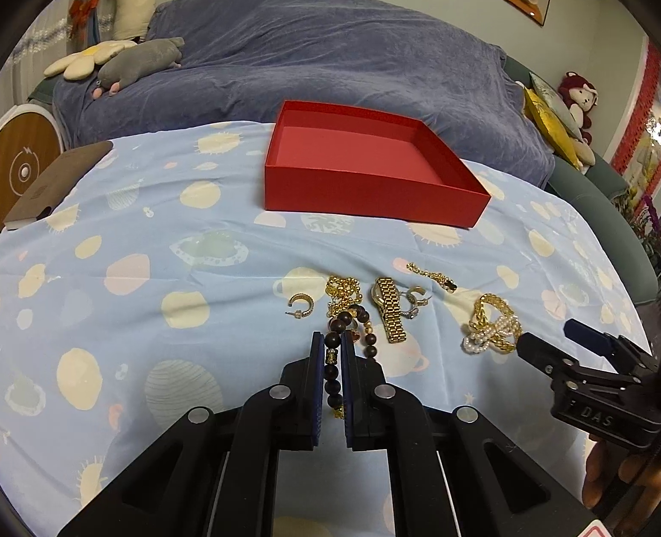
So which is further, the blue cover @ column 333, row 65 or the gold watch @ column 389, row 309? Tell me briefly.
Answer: The blue cover lies farther out.
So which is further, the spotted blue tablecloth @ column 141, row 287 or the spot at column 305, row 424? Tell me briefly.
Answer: The spotted blue tablecloth @ column 141, row 287 lies farther out.
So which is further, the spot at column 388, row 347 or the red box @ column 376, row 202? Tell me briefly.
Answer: The red box @ column 376, row 202 lies farther out.
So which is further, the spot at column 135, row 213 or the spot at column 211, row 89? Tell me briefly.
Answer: The spot at column 211, row 89 lies farther out.
